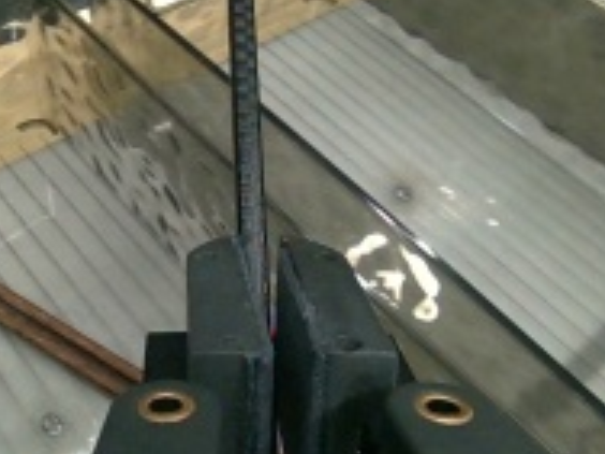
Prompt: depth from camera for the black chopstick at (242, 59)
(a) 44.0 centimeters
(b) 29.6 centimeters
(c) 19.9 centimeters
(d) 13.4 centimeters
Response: d

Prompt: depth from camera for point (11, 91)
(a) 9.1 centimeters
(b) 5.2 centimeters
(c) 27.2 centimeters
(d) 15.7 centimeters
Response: c

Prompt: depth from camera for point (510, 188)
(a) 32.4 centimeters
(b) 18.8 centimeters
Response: a

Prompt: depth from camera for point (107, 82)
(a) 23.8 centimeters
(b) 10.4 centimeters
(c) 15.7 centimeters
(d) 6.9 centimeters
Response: a

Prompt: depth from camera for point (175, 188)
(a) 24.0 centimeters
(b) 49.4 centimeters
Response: a

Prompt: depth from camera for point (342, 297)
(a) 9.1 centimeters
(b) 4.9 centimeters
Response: a

